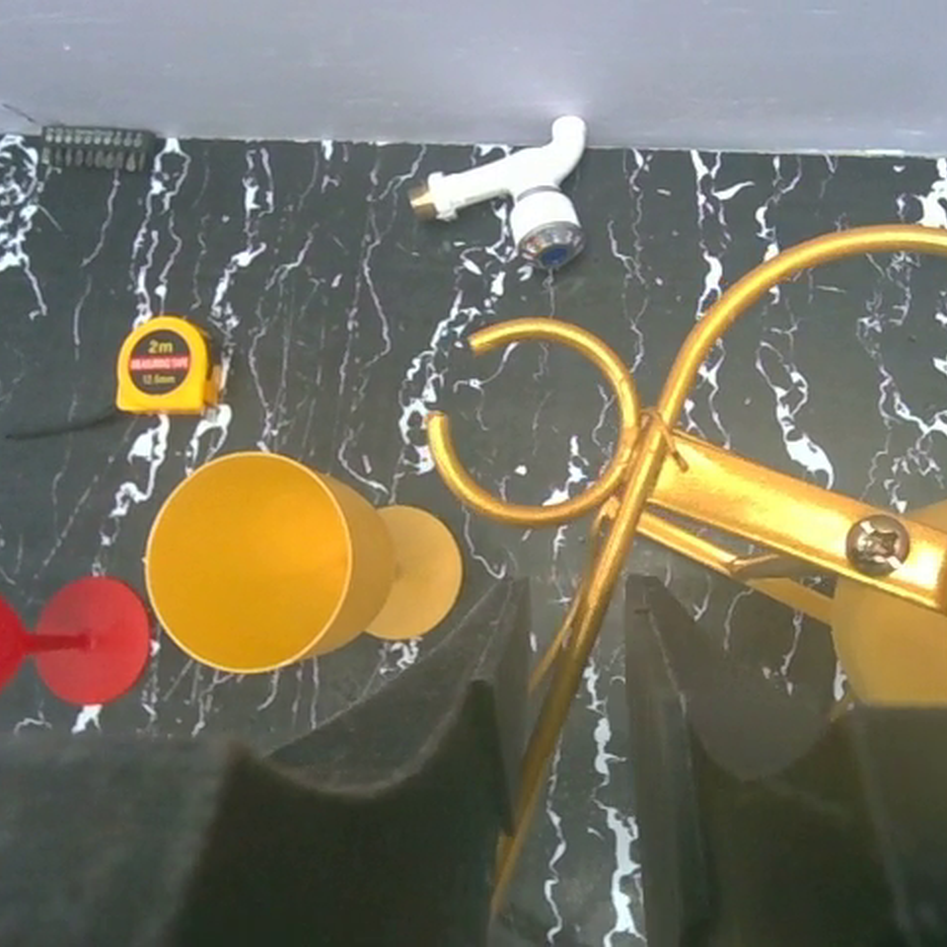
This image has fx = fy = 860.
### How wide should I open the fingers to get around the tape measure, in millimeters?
~60 mm

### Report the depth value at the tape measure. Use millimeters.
~498 mm

